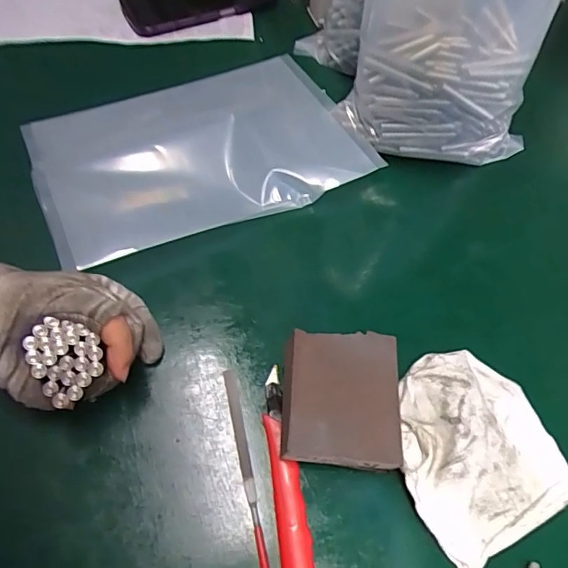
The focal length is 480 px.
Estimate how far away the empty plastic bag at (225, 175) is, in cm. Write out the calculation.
Opposite edges: (48, 228), (362, 138)
True size ≈ 28.0 cm
Apparent size = √((362 - 48)² + (228 - 138)²) = 327 px
Distance from the camera = focal length · true size / apparent size = 480 · 28.0 / 327 = 41.1 cm
